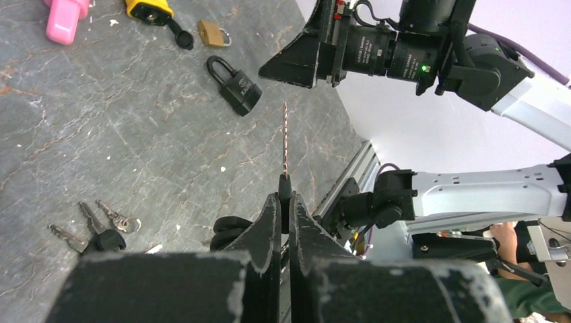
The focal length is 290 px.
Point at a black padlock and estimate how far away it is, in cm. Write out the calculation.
Position in the image: (240, 92)
Opposite edges: (207, 60), (253, 106)
Span in pixels = sqrt((253 - 207)**2 + (106 - 60)**2) = 65 px
Real span ~ 8.8 cm
Distance = focal length * real span / span in pixels = 290 * 8.8 / 65 = 39.3 cm
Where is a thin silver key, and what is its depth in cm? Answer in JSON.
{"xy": [78, 245], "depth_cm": 23.5}
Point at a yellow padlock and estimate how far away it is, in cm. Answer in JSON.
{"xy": [211, 31], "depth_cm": 41.4}
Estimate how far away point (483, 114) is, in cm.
67.0
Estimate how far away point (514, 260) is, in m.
1.239
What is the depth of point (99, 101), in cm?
28.0
